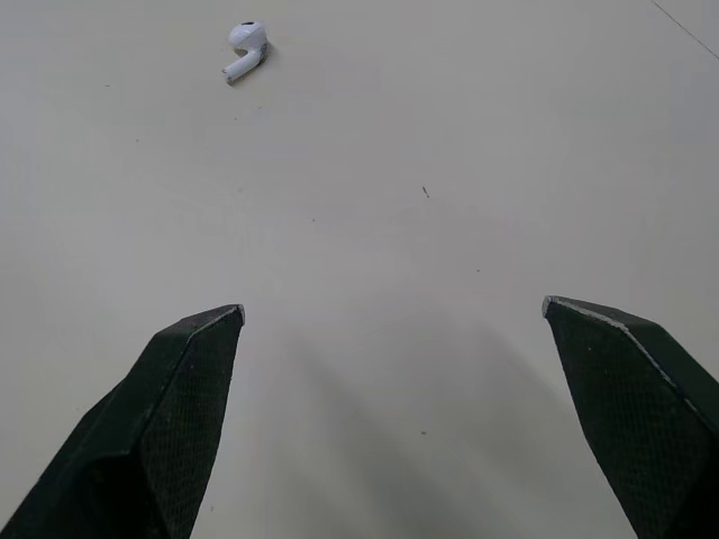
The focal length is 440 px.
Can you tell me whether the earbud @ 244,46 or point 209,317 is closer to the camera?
point 209,317
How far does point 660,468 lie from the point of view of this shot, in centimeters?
6.4
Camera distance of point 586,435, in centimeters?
8.6
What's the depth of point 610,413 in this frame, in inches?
3.0
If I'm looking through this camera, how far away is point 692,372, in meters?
0.064
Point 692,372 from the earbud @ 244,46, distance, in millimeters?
203
